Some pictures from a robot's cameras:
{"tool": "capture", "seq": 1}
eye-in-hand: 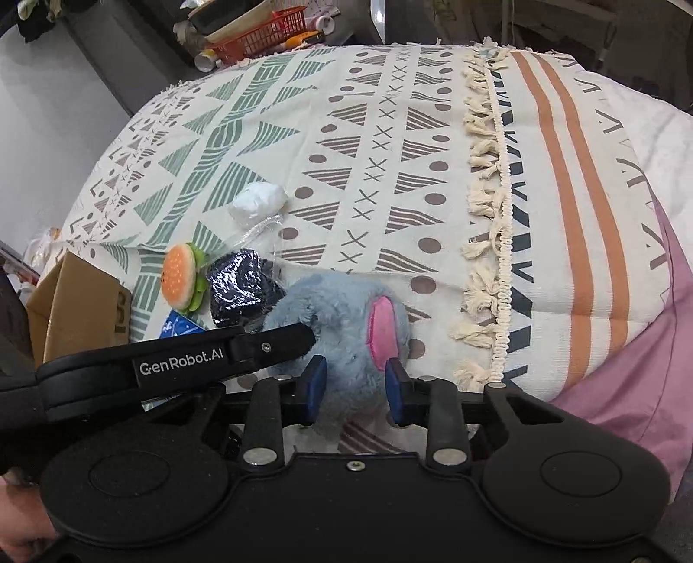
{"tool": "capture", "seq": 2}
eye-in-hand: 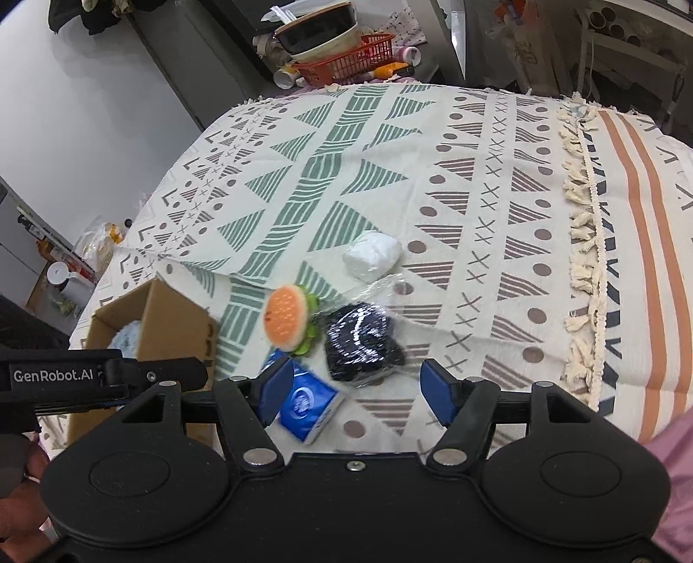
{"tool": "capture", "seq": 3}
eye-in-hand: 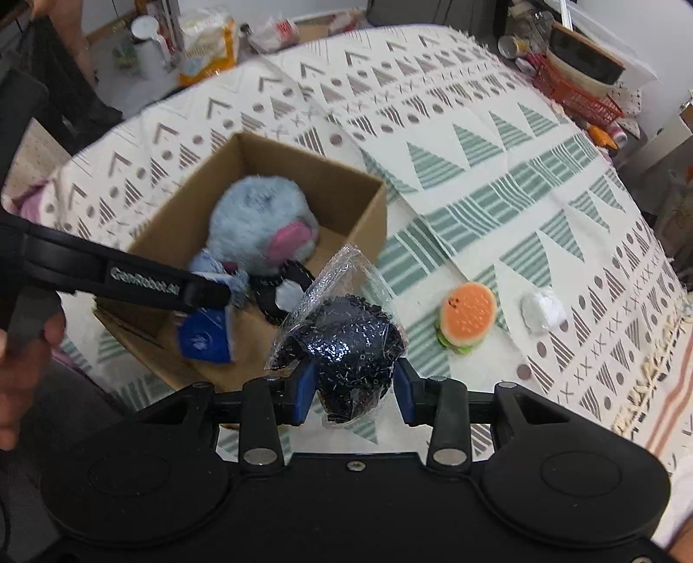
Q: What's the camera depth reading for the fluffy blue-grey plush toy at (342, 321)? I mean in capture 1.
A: 6.7 in
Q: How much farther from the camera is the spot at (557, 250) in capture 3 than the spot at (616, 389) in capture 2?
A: 6.2 in
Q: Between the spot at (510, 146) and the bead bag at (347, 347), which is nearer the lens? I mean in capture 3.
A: the bead bag at (347, 347)
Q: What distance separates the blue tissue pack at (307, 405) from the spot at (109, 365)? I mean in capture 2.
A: 6.8 in
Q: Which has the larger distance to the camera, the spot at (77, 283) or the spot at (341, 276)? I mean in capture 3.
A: the spot at (341, 276)
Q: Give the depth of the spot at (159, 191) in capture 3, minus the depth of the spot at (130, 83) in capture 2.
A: -28.0 in
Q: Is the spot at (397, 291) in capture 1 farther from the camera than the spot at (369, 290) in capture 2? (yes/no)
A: no
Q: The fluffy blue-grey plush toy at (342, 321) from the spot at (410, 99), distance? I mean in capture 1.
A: 11.6 in
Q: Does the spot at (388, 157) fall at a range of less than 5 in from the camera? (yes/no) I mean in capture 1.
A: no
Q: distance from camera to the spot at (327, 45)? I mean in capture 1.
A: 20.0 in
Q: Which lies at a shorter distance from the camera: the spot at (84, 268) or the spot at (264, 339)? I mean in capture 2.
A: the spot at (264, 339)
